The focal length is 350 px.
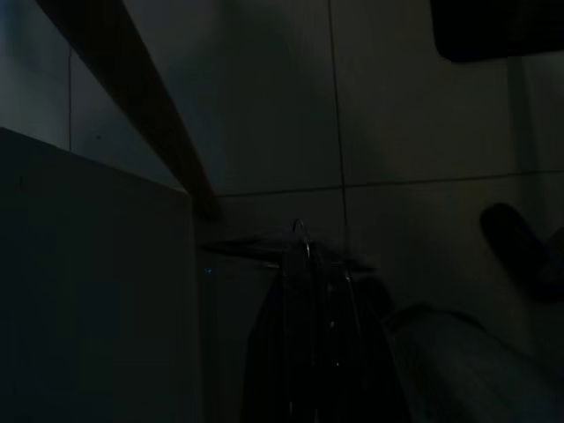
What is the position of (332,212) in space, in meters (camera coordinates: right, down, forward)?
(0.097, -0.002, 0.652)

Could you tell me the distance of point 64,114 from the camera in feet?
2.342

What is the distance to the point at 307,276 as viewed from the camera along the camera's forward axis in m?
0.089

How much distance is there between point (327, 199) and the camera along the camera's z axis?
0.654 meters

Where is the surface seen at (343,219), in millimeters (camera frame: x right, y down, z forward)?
(116, 11, 649)

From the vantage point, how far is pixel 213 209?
0.657 metres

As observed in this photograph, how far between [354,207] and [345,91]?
8.82 inches

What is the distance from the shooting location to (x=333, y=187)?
2.149 feet

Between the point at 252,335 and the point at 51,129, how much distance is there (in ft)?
2.656

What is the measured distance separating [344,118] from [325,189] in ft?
0.463

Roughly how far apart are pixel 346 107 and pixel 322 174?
0.135 metres

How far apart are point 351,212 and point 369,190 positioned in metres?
0.054

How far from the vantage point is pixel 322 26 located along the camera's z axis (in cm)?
68.3

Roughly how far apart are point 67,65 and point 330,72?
0.541 meters

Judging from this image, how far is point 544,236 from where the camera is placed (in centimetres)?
62.4

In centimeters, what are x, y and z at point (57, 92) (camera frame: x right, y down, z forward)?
(-45.8, -25.0, 71.9)

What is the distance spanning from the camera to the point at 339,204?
652 millimetres

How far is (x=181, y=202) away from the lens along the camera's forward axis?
0.562 metres
